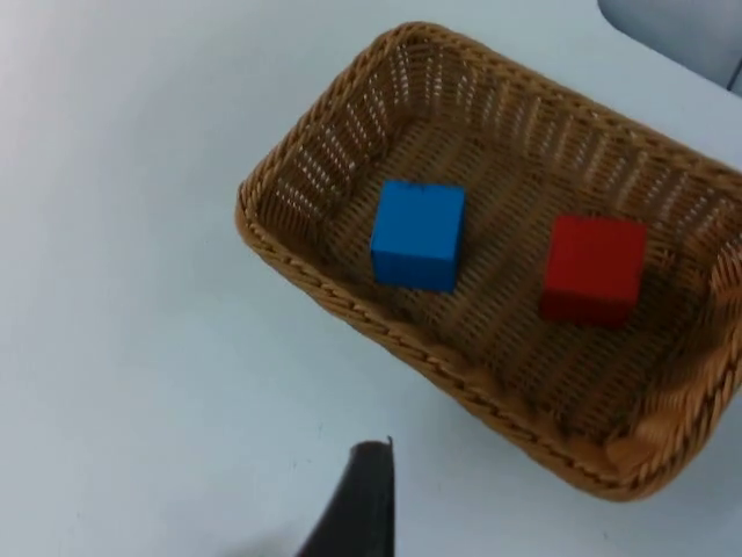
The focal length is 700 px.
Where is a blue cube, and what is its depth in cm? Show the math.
Pixel: (419, 225)
Edge pixels: (409, 287), (422, 185)
Span in the image = sqrt((422 - 409)^2 + (287 - 185)^2) = 103 px
True span ≈ 6.6 cm
Depth = focal length * true span / span in the image = 700 * 6.6 / 103 = 44.9 cm
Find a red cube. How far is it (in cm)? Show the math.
Pixel: (596, 254)
Edge pixels: (586, 324), (601, 218)
Span in the image = sqrt((601 - 586)^2 + (324 - 218)^2) = 107 px
True span ≈ 6.3 cm
Depth = focal length * true span / span in the image = 700 * 6.3 / 107 = 41.2 cm
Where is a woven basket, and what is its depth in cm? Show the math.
Pixel: (615, 409)
Edge pixels: (427, 377), (616, 114)
Span in the image = sqrt((616 - 427)^2 + (377 - 114)^2) = 324 px
True span ≈ 19.2 cm
Depth = focal length * true span / span in the image = 700 * 19.2 / 324 = 41.5 cm
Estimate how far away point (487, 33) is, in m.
0.534
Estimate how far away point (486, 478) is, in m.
0.416
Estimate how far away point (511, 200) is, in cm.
46.8
